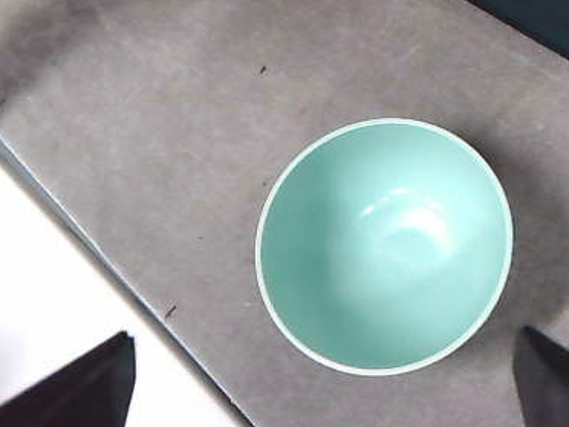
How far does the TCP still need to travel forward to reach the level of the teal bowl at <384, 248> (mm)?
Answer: about 225mm
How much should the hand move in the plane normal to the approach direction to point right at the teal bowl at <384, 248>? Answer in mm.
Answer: 32mm right, 91mm down
